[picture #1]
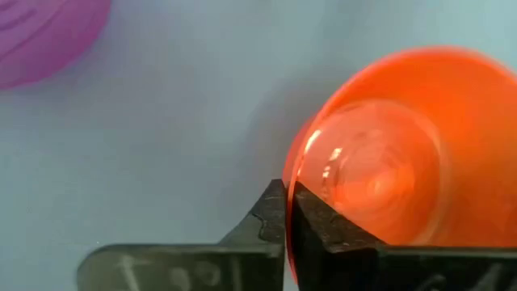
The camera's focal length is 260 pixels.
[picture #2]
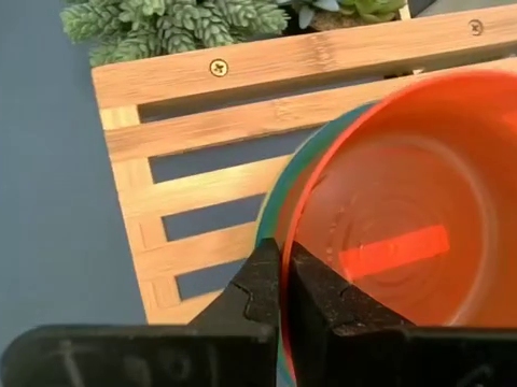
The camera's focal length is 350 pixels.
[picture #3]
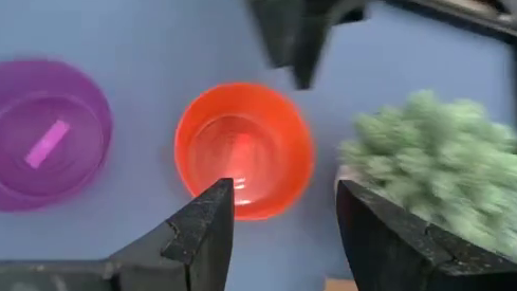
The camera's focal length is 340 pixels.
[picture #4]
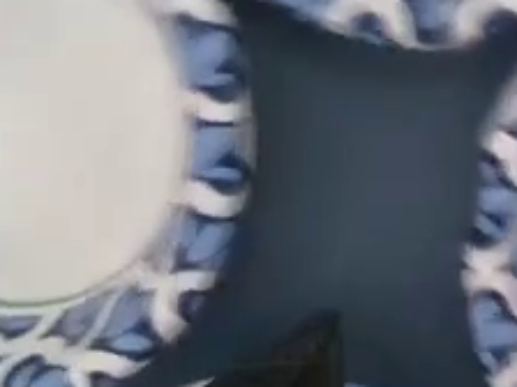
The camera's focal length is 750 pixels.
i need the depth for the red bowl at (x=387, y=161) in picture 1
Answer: 143 millimetres
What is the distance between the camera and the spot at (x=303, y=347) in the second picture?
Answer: 77 millimetres
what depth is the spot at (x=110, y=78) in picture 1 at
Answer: 122 millimetres
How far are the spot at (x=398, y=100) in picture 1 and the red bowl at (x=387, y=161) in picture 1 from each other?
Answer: 34 millimetres
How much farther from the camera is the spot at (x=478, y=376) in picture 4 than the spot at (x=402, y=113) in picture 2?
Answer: 97 millimetres
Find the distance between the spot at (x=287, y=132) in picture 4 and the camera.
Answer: 239 millimetres
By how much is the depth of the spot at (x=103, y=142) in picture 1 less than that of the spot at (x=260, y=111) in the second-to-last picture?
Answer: 237 millimetres
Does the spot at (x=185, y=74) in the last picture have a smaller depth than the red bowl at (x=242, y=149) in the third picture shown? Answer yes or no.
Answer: yes
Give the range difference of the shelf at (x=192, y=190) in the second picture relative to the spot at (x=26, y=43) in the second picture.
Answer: -133 millimetres
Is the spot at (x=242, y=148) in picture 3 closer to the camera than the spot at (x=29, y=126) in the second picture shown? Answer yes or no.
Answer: no
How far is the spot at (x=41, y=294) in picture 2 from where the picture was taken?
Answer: 263 millimetres
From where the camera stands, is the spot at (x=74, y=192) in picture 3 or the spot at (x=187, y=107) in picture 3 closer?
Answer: the spot at (x=74, y=192) in picture 3
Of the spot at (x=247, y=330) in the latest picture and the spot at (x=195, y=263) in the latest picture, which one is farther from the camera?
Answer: the spot at (x=247, y=330) in the latest picture
